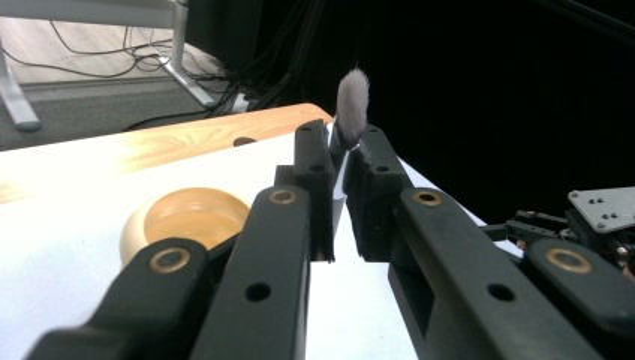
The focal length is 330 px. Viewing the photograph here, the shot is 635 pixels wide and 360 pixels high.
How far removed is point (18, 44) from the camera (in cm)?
154.3

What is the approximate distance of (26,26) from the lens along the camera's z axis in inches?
66.41

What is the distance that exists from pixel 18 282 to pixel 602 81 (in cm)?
134.3

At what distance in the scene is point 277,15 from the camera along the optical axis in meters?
1.678

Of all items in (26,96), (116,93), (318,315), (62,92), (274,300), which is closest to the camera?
(274,300)

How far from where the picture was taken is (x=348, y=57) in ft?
4.797

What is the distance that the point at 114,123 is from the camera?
1.375m

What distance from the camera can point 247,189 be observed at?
1.360ft

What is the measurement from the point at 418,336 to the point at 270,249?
0.127ft

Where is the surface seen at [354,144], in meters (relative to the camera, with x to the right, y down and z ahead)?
(0.011, -0.011, 0.097)

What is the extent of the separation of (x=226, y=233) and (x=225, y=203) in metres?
0.031

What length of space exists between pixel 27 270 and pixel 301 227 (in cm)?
30.2

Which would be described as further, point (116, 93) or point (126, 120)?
point (116, 93)

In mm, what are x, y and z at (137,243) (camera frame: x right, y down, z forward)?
(-113, 39, 201)

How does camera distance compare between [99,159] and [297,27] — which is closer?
[99,159]

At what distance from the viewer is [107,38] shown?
6.264ft

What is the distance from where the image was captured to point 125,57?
182.2 centimetres

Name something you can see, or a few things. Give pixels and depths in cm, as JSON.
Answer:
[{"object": "slim brush", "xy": [352, 96], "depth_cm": 8.8}]
